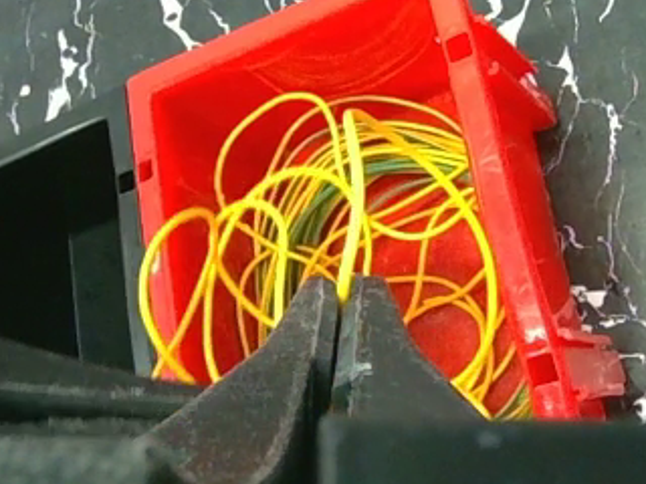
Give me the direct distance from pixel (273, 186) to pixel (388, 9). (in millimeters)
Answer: 82 mm
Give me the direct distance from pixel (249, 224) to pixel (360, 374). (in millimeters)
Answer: 211 mm
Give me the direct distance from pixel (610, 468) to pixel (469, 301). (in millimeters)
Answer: 270 mm
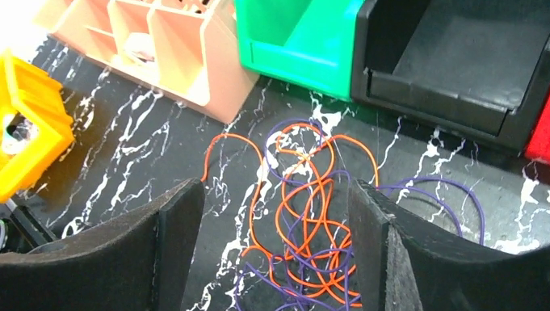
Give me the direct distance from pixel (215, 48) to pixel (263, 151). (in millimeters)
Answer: 101 mm
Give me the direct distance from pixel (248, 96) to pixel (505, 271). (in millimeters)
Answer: 331 mm
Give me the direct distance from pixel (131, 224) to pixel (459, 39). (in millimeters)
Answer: 280 mm
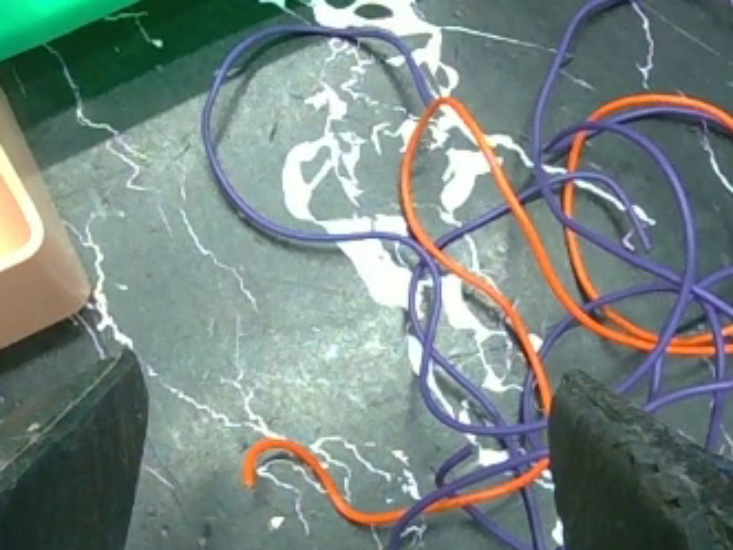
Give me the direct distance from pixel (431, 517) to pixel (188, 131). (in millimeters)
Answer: 110 mm
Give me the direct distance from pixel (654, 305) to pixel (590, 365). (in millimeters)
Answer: 22 mm
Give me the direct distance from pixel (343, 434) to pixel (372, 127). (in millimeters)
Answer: 77 mm
